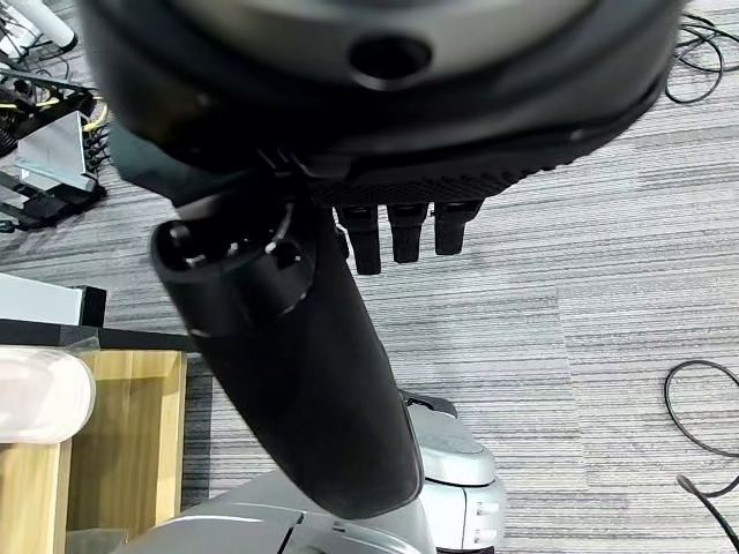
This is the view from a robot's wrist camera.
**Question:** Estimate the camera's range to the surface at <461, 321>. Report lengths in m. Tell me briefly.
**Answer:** The depth of the surface at <461, 321> is 0.550 m.

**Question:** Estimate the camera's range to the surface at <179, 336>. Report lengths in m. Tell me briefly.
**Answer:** The depth of the surface at <179, 336> is 0.505 m.

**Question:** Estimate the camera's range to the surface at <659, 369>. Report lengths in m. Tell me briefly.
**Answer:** The depth of the surface at <659, 369> is 0.490 m.

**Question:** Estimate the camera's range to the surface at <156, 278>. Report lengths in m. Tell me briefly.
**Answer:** The depth of the surface at <156, 278> is 0.675 m.

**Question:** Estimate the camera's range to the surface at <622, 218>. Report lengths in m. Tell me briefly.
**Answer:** The depth of the surface at <622, 218> is 0.539 m.

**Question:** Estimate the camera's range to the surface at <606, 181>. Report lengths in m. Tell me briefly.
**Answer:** The depth of the surface at <606, 181> is 0.555 m.

